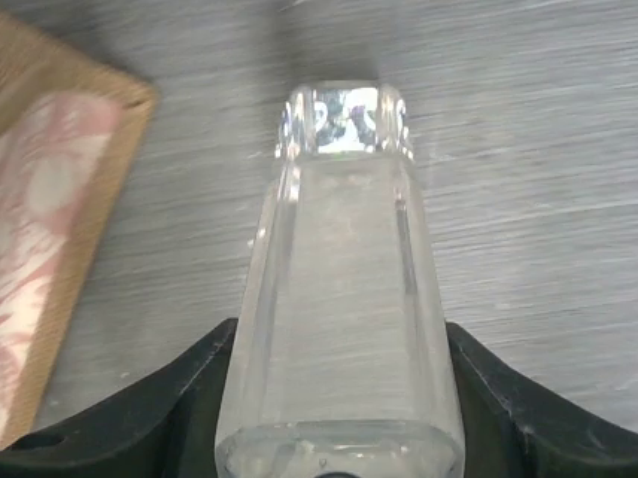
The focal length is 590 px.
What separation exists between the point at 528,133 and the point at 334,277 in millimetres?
155

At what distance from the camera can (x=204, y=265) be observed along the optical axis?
28.3 cm

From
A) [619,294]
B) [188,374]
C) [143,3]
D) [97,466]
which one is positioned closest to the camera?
[97,466]

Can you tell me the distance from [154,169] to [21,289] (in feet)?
0.272

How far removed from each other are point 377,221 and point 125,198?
15.7cm

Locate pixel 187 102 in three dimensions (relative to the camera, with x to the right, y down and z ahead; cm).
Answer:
(-5.6, -5.8, 25.5)

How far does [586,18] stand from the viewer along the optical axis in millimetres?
235

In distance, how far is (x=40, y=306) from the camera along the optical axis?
28.2 centimetres

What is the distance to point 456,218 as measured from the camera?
26.8 cm

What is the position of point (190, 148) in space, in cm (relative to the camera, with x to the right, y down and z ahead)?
(-5.6, -4.0, 26.2)

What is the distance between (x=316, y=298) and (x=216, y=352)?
0.025 metres

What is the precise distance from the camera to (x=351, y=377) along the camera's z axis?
0.372ft

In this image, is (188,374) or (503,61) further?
(503,61)

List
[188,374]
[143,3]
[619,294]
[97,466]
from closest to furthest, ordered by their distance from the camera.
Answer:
[97,466], [188,374], [143,3], [619,294]

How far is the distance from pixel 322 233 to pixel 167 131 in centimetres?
13.4

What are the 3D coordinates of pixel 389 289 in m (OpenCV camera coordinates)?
(0.016, 0.012, 0.133)

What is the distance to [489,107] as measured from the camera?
9.82 inches

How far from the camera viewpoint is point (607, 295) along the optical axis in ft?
0.914

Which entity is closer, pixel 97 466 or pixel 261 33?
pixel 97 466

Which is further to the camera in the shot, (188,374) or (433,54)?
(433,54)

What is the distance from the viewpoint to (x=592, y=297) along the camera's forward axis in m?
0.279

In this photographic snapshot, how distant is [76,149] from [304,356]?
177 millimetres

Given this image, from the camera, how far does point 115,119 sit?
0.828 feet
